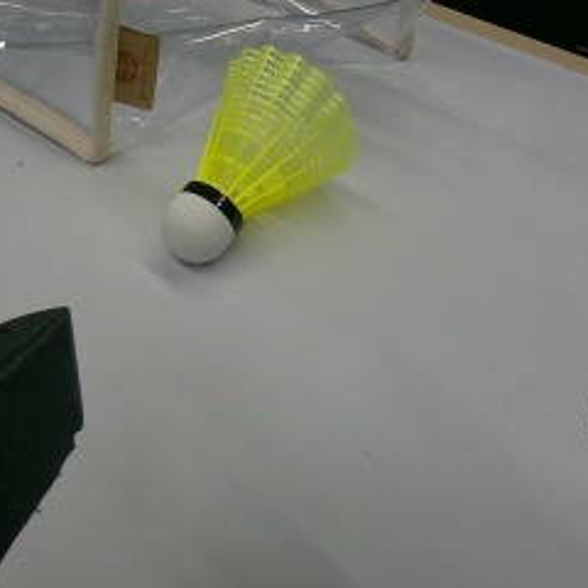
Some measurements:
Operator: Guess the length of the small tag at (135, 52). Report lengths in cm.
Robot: Around 3.0 cm long.
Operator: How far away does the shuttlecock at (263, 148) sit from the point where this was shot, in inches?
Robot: Its depth is about 7.8 in.
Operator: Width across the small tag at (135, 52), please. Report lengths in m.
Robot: Looks like 0.017 m.
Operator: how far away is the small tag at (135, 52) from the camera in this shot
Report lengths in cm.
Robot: 22.3 cm from the camera.
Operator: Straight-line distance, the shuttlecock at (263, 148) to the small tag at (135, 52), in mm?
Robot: approx 77 mm
